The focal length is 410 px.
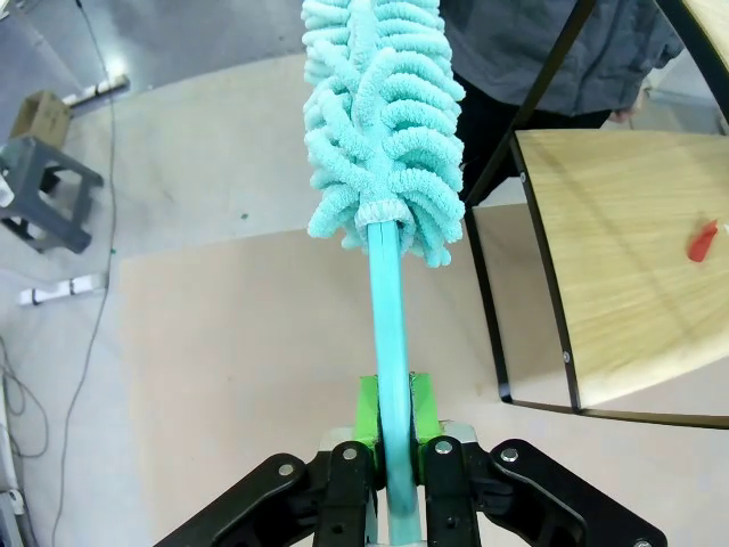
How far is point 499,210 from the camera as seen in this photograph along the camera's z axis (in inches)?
17.16

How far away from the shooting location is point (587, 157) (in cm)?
27.2

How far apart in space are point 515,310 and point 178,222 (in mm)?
1308

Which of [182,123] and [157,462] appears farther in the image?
[182,123]

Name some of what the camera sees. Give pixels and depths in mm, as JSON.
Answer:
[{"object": "teal duster", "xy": [381, 127], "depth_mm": 118}]

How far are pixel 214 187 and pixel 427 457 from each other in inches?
58.51

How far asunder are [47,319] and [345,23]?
1734 mm

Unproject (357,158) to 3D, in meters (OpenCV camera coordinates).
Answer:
(-0.003, -0.035, 0.118)

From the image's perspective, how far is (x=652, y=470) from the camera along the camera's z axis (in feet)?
1.21

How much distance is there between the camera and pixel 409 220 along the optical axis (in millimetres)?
121

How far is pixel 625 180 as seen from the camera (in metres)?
0.27

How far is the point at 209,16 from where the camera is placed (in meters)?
1.61

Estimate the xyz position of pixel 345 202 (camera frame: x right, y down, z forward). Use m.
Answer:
(-0.007, -0.023, 0.123)

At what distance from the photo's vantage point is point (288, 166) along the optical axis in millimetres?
1429

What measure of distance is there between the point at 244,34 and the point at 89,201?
0.99 meters

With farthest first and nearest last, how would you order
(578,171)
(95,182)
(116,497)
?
(95,182) > (116,497) > (578,171)

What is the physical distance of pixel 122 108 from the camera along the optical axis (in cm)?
150.7

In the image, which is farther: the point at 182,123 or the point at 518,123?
the point at 182,123
